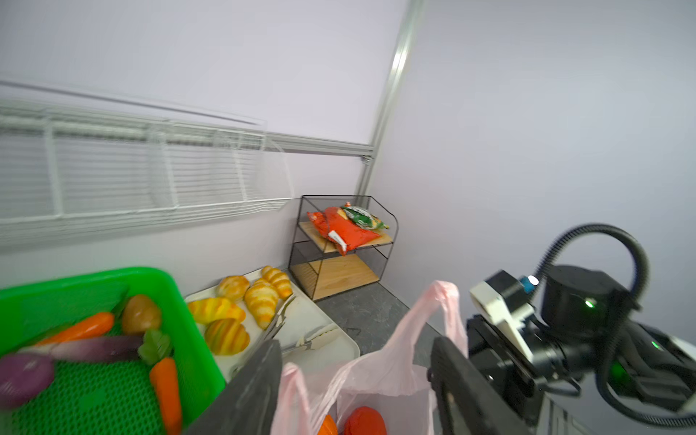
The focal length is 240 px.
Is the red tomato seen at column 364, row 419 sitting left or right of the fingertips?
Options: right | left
right
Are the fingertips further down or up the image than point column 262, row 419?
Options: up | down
up
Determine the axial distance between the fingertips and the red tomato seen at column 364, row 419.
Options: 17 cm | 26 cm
17 cm
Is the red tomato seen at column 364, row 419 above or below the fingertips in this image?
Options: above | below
below
